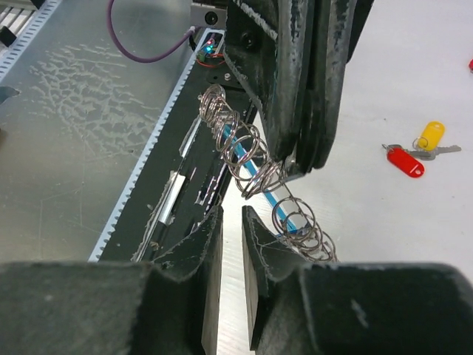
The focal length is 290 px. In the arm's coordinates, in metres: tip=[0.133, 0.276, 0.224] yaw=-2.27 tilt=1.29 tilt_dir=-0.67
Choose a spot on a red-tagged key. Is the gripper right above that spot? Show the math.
Red-tagged key: pixel (396, 155)
Where the gripper would land: (255, 261)
Offset right in the picture ≈ 0.185 m
Offset up in the picture ≈ 0.125 m
Picture right, in the arm's axes = (cos(yaw), sin(yaw)) = (cos(-2.27), sin(-2.27)) = (-0.644, -0.765)
Picture up, in the arm's axes = (-sin(yaw), cos(yaw)) = (0.765, -0.644)
Move = offset right × picture right + offset up × picture up = 0.185 × (-0.644, -0.765) + 0.125 × (0.765, -0.644) = (-0.024, -0.222) m
Target = tip + move = (0.133, 0.276) + (-0.024, -0.222) = (0.109, 0.054) m
Distance to move = √((-0.024)² + (-0.222)²) = 0.223 m
Lined up (within 0.02 m)? 0.223 ≥ 0.02, so no
